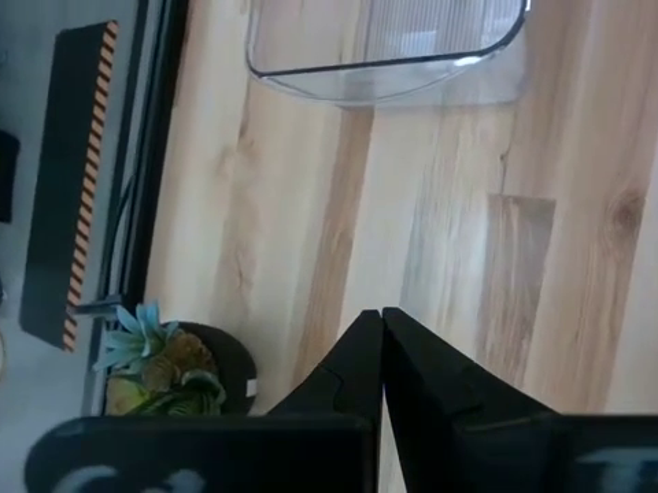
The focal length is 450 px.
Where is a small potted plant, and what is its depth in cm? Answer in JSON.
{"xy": [183, 369], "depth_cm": 29.0}
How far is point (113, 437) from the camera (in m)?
0.035
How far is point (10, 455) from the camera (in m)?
2.283
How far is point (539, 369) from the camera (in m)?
0.264
